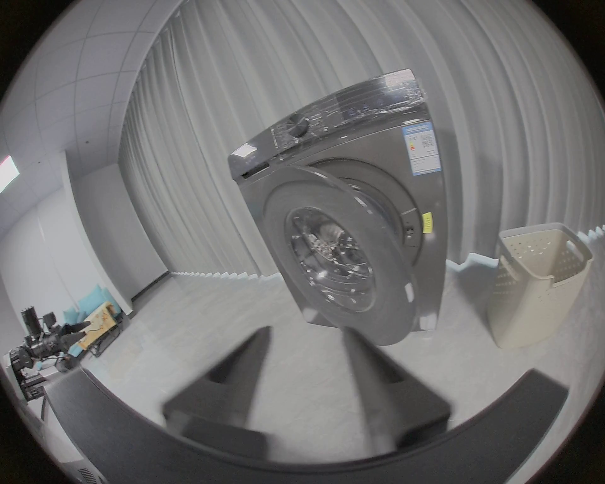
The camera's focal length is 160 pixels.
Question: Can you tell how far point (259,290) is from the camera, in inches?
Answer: Around 50.7 inches

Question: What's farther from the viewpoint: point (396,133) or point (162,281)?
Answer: Point (162,281)

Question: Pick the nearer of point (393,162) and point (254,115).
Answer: Point (393,162)

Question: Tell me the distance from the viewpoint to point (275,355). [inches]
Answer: Around 27.0 inches

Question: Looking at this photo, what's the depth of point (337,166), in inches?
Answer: Around 15.0 inches

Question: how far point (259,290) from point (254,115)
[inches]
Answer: Around 49.5 inches

